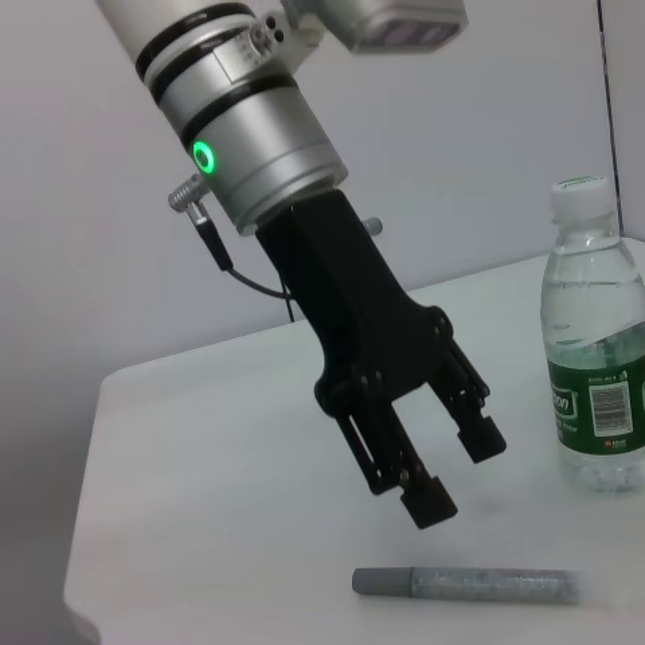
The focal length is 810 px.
the knife overall length (cm)	11.4
the knife range from camera (cm)	40.0
